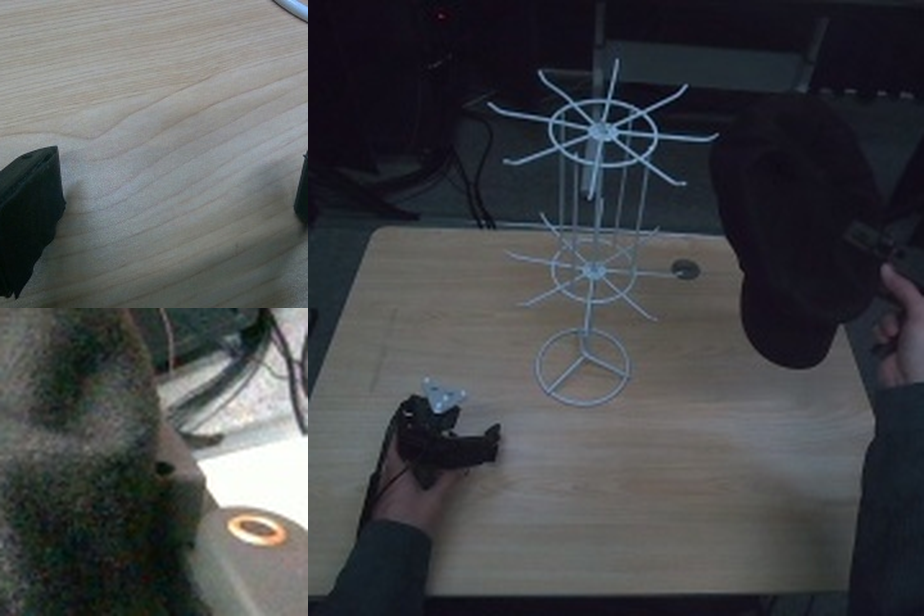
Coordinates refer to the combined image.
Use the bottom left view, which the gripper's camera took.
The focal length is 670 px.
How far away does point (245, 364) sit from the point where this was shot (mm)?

About 1812 mm.

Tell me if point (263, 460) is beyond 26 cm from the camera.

Yes

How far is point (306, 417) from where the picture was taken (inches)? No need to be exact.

The camera is 61 in from point (306, 417).

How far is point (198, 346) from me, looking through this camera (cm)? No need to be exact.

The depth is 186 cm.

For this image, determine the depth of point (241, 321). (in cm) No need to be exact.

Maybe 179 cm.

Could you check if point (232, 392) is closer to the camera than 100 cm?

No

